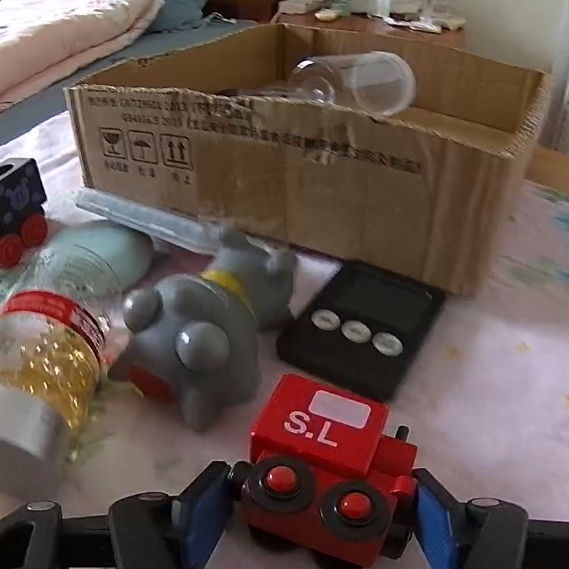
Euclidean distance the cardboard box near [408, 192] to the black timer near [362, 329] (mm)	62
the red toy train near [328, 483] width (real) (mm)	46
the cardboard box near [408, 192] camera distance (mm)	207
